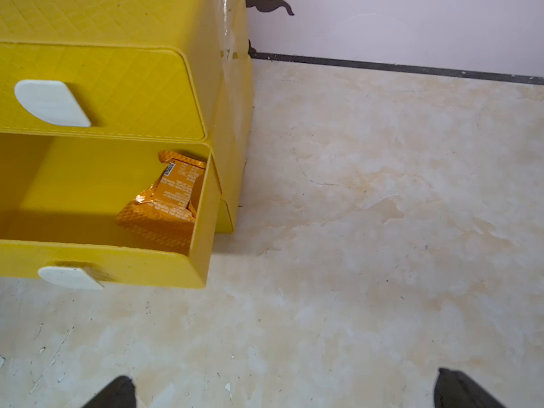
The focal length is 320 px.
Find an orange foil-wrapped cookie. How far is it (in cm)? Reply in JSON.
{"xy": [158, 215], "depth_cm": 27.8}
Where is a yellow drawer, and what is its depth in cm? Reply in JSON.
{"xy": [108, 16], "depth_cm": 19.6}
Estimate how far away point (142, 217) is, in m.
0.277
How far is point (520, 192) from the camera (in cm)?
40.6
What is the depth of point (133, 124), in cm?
22.5
